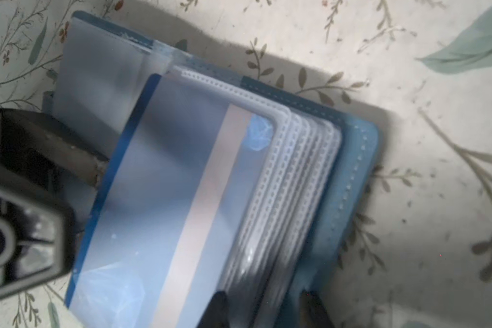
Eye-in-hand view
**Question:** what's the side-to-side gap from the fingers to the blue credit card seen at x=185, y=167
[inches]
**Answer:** left by 1.0

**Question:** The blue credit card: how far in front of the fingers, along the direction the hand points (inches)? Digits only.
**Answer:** 1.0

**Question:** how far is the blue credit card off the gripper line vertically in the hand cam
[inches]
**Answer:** up by 1.2

